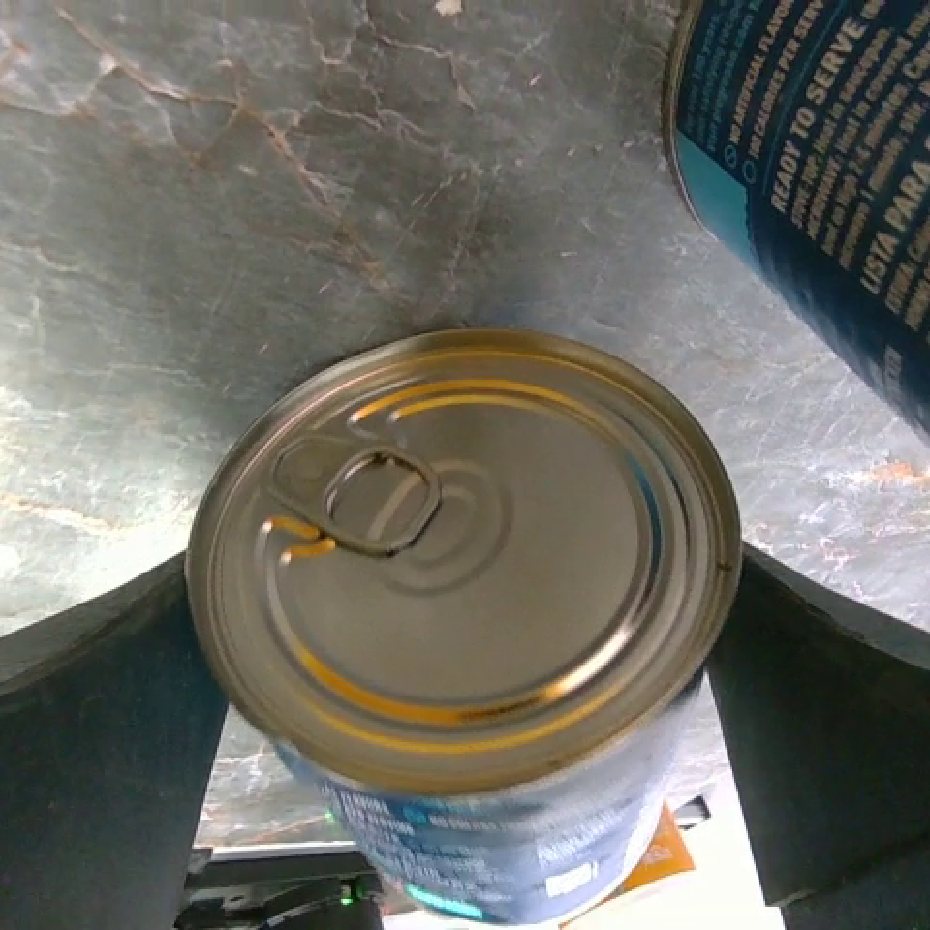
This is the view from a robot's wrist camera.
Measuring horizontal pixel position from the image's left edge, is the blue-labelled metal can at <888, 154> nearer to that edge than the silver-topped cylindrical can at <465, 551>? no
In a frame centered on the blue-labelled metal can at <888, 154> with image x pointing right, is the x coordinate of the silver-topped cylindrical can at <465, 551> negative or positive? negative
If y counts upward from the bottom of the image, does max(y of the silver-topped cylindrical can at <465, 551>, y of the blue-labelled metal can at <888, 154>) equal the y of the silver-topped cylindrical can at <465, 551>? no
